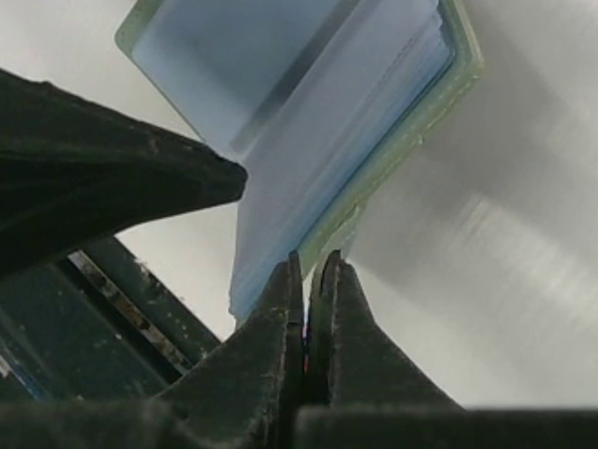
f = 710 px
I'd like the distance from the camera to pixel x=423, y=267. Report lengths in m. Use a full sentence.

The z-distance from the camera to pixel x=423, y=267 is 0.226 metres.

Could you work out the distance between pixel x=423, y=267 and pixel x=357, y=368? Report lengths in m. Use a full sentence.

The vector from pixel x=423, y=267 to pixel x=357, y=368 has a length of 0.139 metres.

am i right that pixel x=357, y=368 is further from camera than pixel x=20, y=111

no

